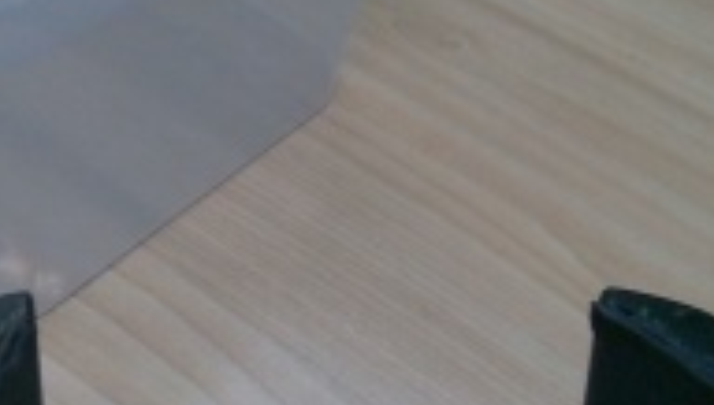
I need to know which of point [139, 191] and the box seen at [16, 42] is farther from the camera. point [139, 191]
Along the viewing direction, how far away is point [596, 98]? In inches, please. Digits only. 12.8
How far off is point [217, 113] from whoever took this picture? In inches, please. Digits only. 9.2
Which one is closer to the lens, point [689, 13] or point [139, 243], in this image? point [139, 243]
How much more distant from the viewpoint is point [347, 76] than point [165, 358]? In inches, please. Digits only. 3.7
